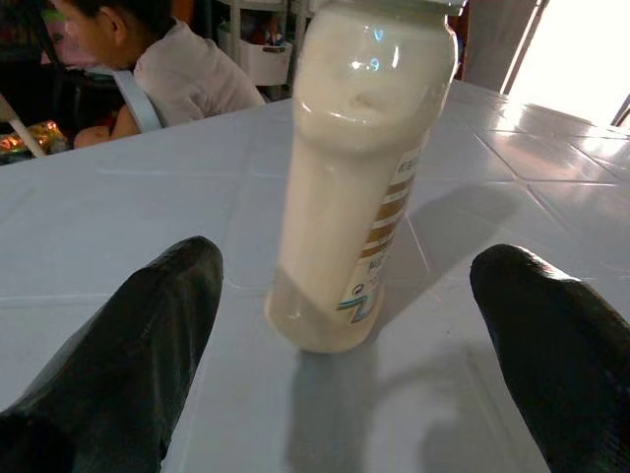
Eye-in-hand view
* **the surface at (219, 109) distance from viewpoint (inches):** 29.5
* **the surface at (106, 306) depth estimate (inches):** 2.6
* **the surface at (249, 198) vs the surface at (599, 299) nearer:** surface at (599, 299)
